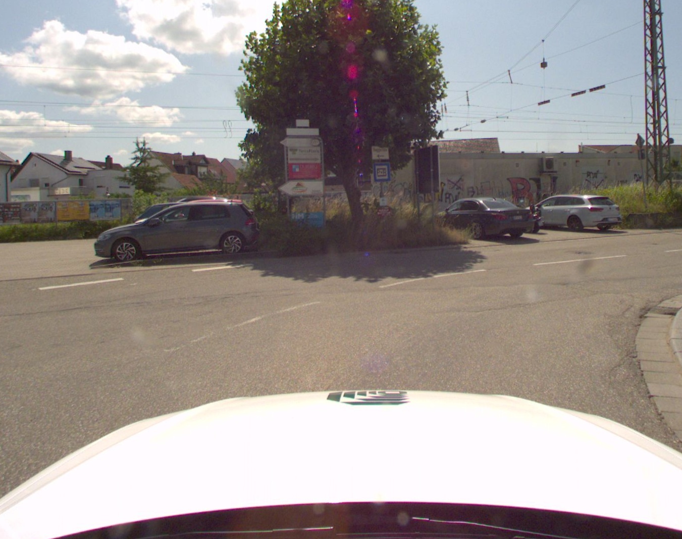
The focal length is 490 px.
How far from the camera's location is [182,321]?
6812 mm

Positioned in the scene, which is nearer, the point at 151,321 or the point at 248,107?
the point at 151,321

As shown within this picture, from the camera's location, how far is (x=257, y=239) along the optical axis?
13.6 m

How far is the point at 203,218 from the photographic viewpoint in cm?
1301

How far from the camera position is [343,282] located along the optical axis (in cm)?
957

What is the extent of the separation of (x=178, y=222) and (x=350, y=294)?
654 centimetres

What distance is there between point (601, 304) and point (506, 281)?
7.72ft

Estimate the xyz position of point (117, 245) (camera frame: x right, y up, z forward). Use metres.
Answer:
(-5.62, 0.65, 12.63)

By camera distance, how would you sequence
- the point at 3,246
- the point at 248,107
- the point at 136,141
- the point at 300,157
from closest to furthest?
the point at 300,157 → the point at 248,107 → the point at 3,246 → the point at 136,141

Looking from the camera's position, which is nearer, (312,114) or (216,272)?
(216,272)

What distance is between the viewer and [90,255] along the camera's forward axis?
47.0ft

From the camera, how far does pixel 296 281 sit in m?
9.67

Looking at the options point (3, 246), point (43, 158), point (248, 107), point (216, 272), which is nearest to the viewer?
point (216, 272)

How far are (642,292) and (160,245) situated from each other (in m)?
10.8

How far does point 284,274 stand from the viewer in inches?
416

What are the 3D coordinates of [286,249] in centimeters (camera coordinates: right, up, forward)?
(-146, 57, 1335)

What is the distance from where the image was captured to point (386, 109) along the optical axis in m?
13.9

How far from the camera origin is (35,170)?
2413 inches

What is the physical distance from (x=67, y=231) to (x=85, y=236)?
0.82 metres

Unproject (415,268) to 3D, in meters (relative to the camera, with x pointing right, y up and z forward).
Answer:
(1.66, 0.04, 10.77)

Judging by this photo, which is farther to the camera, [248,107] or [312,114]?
[248,107]

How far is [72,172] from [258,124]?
54.2 m

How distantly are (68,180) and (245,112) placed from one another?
55360 mm
